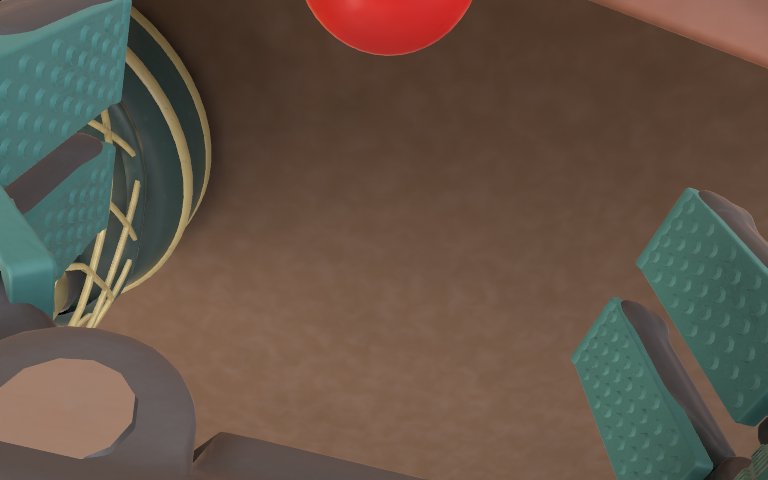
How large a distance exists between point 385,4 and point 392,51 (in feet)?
0.053

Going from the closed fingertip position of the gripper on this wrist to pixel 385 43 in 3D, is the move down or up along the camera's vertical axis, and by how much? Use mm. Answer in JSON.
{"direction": "up", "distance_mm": 47}

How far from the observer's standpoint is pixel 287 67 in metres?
1.012

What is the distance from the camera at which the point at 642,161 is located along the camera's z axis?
42.95 inches

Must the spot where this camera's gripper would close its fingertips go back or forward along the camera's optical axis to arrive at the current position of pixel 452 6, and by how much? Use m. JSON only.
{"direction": "forward", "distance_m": 0.034}

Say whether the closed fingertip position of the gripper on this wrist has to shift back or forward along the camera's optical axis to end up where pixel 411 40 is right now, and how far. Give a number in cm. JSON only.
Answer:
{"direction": "forward", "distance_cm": 3.9}

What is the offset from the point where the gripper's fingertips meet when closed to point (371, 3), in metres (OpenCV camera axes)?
(-0.004, -0.054, 0.029)

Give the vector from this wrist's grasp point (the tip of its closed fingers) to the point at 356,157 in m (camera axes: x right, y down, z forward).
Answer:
(-0.050, -0.142, 0.968)

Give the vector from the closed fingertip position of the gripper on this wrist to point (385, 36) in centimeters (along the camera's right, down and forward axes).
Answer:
(0.0, -4.8, 3.7)

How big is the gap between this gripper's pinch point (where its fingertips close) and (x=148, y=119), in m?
0.839

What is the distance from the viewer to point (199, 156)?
101.4 centimetres

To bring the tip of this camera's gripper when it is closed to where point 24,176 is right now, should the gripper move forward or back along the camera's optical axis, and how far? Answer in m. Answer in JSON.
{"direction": "back", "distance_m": 0.025}

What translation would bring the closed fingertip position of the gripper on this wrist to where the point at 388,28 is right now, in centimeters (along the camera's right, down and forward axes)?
(0.1, -5.0, 3.4)

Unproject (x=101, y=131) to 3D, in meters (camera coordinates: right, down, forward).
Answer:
(-0.360, -0.138, 0.773)

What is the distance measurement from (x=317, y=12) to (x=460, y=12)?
3.9 cm

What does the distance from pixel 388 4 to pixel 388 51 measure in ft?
0.052

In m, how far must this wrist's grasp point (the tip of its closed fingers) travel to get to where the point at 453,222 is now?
1.046

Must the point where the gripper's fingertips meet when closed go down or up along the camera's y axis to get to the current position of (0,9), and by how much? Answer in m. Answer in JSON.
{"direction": "up", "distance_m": 0.025}

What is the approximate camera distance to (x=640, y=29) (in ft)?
3.179

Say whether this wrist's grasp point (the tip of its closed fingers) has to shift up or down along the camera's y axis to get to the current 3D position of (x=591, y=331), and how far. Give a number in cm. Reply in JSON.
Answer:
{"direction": "down", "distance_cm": 2.9}
